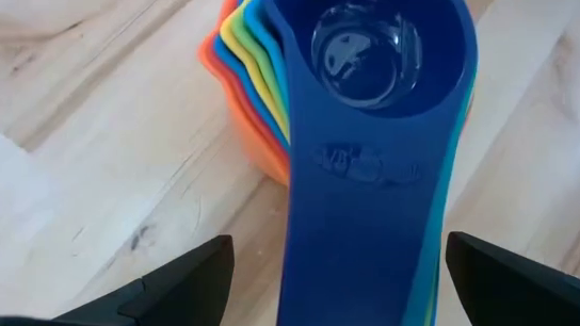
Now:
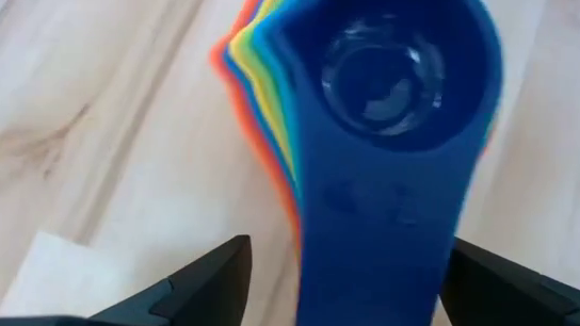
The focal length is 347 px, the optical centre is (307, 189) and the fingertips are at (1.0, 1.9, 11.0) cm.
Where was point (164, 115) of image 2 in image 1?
[153, 56]
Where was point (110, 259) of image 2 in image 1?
[48, 172]
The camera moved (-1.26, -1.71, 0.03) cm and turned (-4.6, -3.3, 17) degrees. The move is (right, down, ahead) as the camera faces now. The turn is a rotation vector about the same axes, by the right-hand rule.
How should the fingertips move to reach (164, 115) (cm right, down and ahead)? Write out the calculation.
Same point in image 1: (153, 56)
Lens distortion: small
Without the rotation = (153, 56) rotated by (4.6, 3.3, -17) degrees = (136, 76)
Disparity in y = 76 - 115 = -39 px
Pixels from centre = 76 - 189 = -113 px
Depth = (focal length * move down - pixels from centre * move ahead) / disparity = (347 * (-1.71) - (-113) * 0.03) / (-39) = (-593.37 - (-3.39)) / (-39) = -589.98 / (-39) = 15.1 cm
Right of the camera = (x - centre x) * depth / focal length = (164 - 307) * 15.1 / 347 = -6.2 cm
Down from the camera = (y - centre y) * depth / focal length = (115 - 189) * 15.1 / 347 = -3.2 cm
Offset = (right, down, depth) - fingertips = (-6.2, -3.2, 15.1) - (1.0, 1.9, 11.0) = (-7.2, -5.1, 4.1) cm
Is that point where the fingertips would close? no
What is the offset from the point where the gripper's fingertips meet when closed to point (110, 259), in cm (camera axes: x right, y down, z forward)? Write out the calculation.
Same point in image 1: (48, 172)
Lens distortion: small
Without the rotation = (48, 172) rotated by (4.6, 3.3, -17) degrees = (80, 216)
Disparity in y = 216 - 259 = -43 px
Pixels from centre = 216 - 189 = 27 px
Depth = (focal length * move down - pixels from centre * move ahead) / disparity = (347 * (-1.71) - 27 * 0.03) / (-43) = (-593.37 - 0.81) / (-43) = -594.18 / (-43) = 13.8 cm
Right of the camera ~ -8.0 cm
Down from the camera ~ 2.8 cm
Offset = (right, down, depth) - fingertips = (-8.0, 2.8, 13.8) - (1.0, 1.9, 11.0) = (-9.0, 0.9, 2.8) cm
Is that point where the fingertips would close? no
